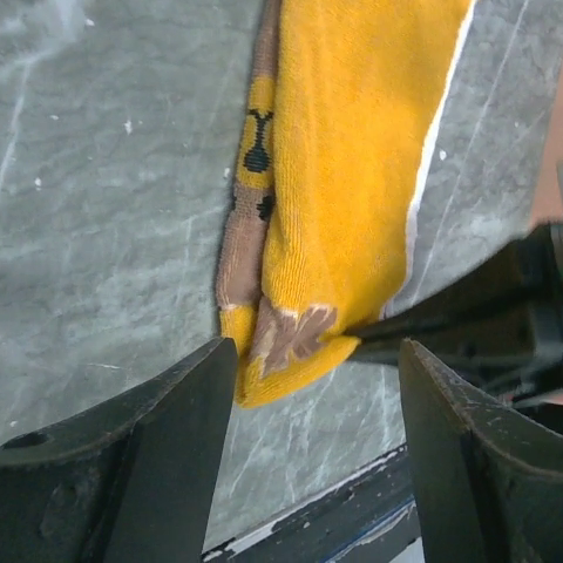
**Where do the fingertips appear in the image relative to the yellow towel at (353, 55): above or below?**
The fingertips appear below the yellow towel at (353, 55) in the image.

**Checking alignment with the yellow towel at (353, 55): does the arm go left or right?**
Pretty sure it's right.

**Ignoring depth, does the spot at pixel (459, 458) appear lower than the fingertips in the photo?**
Yes.

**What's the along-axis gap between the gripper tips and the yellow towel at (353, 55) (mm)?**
152mm from the fingertips.

